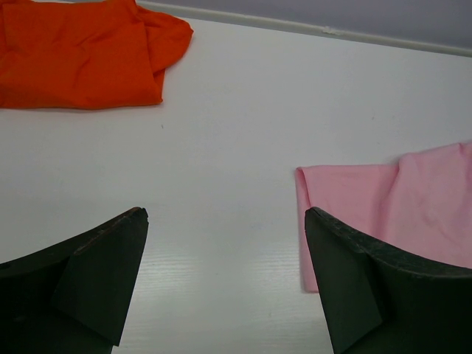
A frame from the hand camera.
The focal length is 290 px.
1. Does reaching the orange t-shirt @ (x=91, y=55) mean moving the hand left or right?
Left
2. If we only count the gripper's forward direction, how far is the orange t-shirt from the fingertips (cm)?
33.3 cm
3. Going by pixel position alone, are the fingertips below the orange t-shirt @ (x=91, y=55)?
Yes
